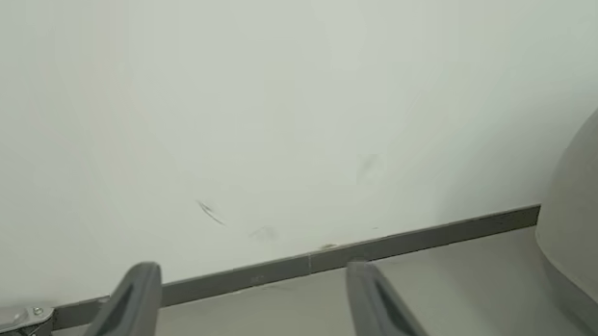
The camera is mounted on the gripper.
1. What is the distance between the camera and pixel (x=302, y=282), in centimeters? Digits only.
84.0
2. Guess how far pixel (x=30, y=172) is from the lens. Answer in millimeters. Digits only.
657
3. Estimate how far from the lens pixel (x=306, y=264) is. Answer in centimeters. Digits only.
85.7
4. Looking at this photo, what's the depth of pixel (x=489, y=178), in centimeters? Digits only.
87.5
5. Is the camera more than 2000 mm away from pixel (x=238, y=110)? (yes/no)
No.
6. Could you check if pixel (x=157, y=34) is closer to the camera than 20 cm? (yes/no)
No.
